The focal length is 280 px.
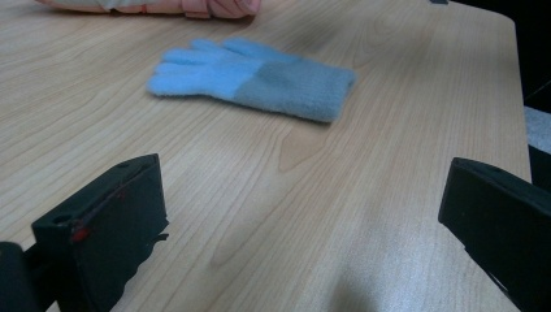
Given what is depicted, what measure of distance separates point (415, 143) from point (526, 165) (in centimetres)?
6.6

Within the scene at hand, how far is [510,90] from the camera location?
0.744 ft

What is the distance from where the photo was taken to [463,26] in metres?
0.312

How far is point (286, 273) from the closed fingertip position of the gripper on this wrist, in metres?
0.041

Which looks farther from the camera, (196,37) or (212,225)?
(196,37)

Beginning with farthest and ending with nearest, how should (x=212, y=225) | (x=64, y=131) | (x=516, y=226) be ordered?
(x=64, y=131)
(x=212, y=225)
(x=516, y=226)

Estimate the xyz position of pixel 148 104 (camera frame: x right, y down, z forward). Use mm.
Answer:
(-79, -32, 177)

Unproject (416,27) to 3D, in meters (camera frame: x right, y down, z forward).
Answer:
(0.152, -0.136, 0.298)

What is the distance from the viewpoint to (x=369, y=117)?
18.7 cm

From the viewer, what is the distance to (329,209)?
0.446 feet

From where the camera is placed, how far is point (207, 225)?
0.125 metres

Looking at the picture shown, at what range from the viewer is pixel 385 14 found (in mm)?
315

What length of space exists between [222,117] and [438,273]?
0.452 feet

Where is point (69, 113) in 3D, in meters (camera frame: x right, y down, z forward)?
(-0.122, -0.025, 0.166)

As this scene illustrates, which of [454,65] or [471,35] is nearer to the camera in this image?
[454,65]

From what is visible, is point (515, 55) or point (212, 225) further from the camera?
point (515, 55)

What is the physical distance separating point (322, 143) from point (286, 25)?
0.161 m

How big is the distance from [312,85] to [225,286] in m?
0.126

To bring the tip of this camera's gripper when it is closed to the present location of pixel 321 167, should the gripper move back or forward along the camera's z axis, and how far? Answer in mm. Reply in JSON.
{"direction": "forward", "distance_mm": 42}

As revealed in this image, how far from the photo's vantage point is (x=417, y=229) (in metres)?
0.133

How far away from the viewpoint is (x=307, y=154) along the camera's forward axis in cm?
16.0

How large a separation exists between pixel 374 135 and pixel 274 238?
9.4cm

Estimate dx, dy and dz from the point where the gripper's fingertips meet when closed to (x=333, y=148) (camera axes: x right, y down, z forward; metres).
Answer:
(0.024, -0.011, 0.052)

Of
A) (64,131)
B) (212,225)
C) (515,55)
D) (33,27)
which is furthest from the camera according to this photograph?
(515,55)

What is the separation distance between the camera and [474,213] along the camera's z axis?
0.075m

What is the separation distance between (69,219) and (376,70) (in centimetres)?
22.9

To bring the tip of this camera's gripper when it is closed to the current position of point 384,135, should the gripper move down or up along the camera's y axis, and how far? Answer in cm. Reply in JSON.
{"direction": "up", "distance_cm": 1.9}
